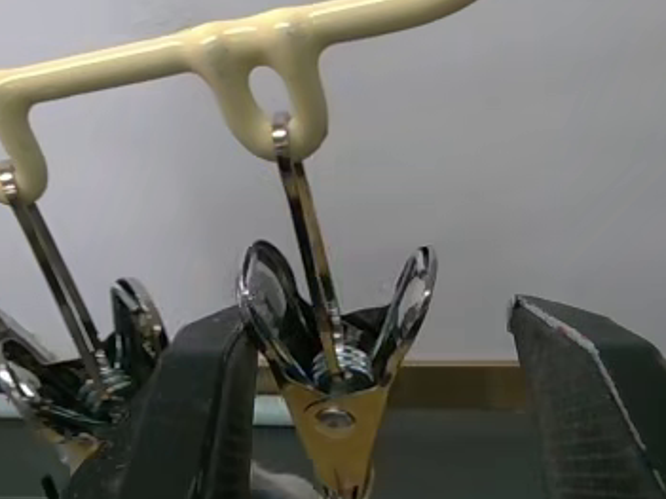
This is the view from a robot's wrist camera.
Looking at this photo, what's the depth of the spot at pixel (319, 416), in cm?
That's 13.4 cm.
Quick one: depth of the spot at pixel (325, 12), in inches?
The camera is 5.0 in from the spot at pixel (325, 12).
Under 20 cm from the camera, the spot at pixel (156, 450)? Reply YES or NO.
YES.
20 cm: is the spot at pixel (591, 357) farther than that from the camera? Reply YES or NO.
NO.
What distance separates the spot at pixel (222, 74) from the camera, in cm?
That's 13.4 cm.
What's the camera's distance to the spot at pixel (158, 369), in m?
Estimated at 0.082 m.
